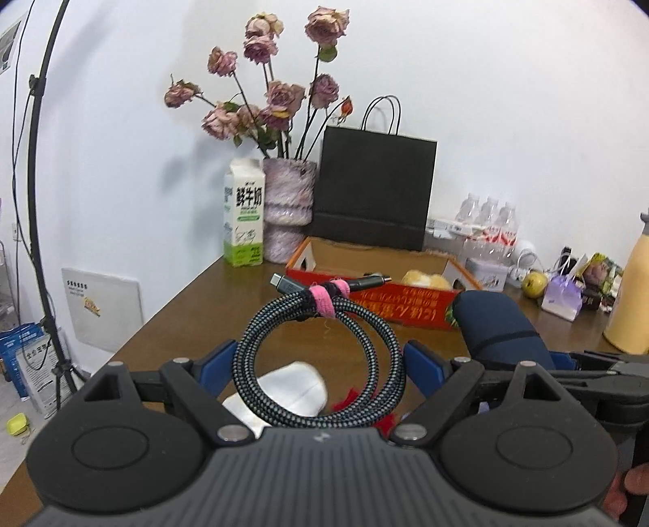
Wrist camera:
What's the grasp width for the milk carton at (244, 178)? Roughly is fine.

3 in

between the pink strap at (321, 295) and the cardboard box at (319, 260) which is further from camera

The cardboard box

